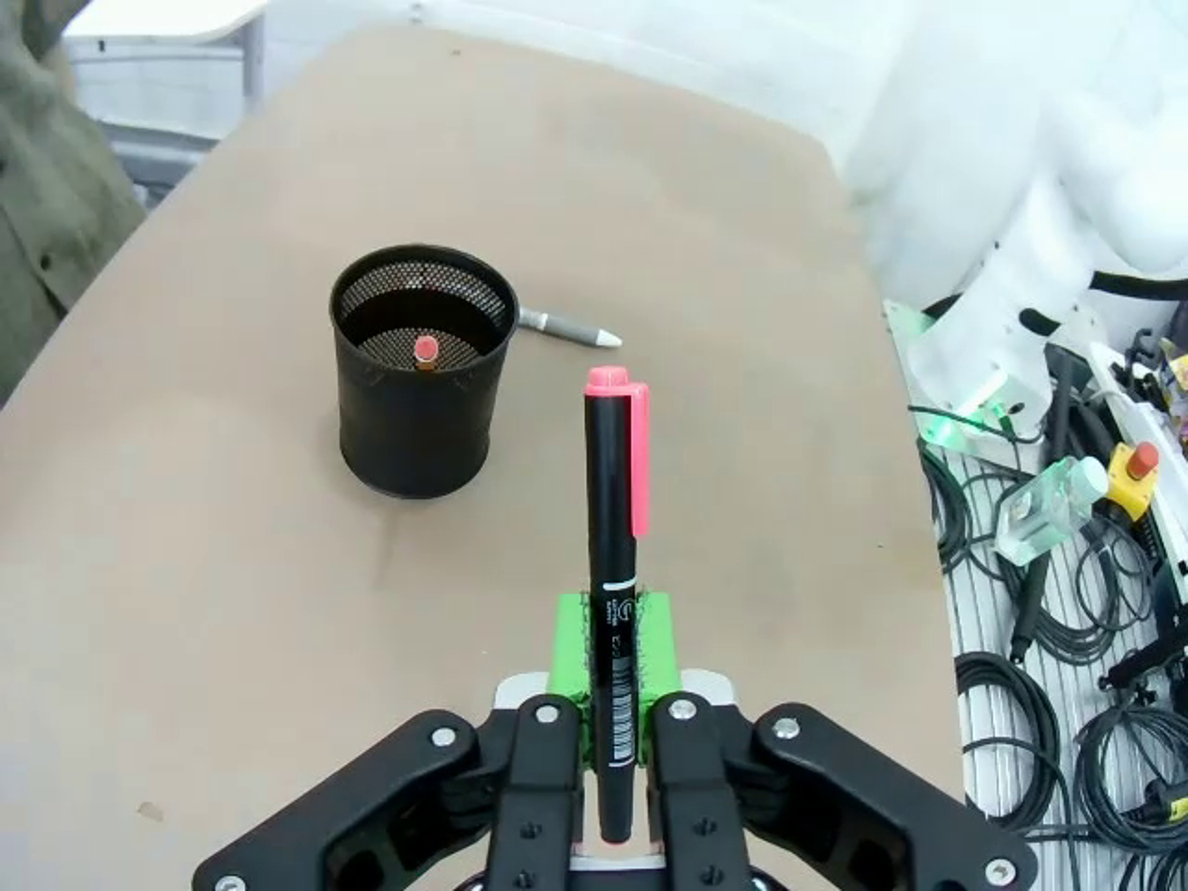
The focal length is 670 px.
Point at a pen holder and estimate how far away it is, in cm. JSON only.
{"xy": [426, 398], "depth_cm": 26.8}
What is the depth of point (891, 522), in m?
0.407
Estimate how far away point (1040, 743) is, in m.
0.481
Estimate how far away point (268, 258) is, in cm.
40.3
